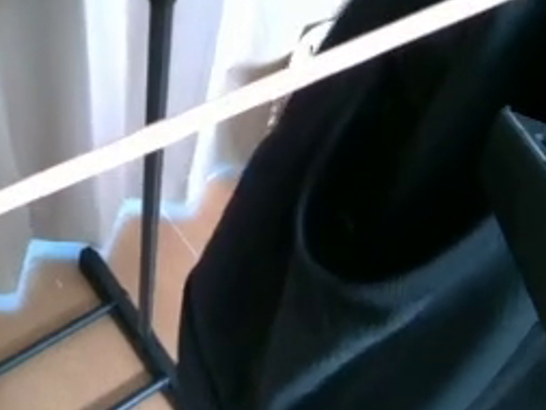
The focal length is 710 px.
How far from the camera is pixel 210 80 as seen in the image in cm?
112.0

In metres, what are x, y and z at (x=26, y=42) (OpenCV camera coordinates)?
(-0.329, -0.218, 0.889)

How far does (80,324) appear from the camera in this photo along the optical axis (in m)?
1.23

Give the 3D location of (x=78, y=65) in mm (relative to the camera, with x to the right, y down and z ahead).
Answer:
(-265, -190, 919)

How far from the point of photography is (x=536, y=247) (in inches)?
6.06

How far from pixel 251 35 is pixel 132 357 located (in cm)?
59.0

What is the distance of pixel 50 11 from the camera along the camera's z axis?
0.85 metres

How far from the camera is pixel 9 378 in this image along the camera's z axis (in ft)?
3.83

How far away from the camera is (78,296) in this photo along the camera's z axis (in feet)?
4.19

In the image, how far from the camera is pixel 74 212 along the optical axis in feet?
4.01

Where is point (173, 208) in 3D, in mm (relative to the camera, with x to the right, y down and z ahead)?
(-203, 6, 1398)

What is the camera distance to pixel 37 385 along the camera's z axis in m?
1.17

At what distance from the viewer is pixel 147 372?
121.0 cm
